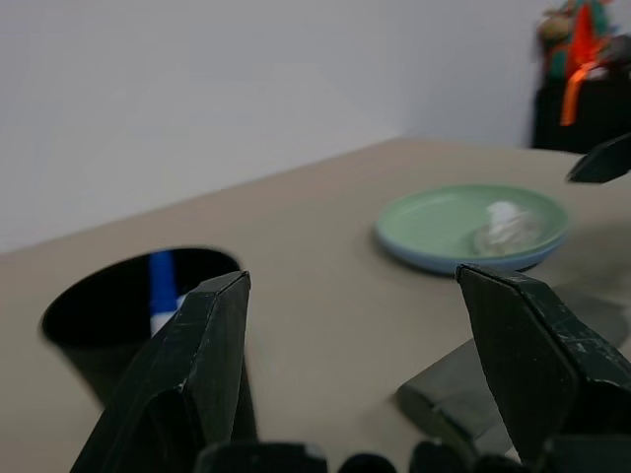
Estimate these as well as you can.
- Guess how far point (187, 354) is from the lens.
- The camera sees point (187, 354) at a depth of 63mm.
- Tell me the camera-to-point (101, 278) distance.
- Looking through the camera, point (101, 278) is about 208mm away.
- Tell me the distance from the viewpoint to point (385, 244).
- Along the camera's viewing axis, point (385, 244) is 401mm out.
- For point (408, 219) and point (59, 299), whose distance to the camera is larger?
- Given point (408, 219) and point (59, 299), the farther one from the lens is point (408, 219).
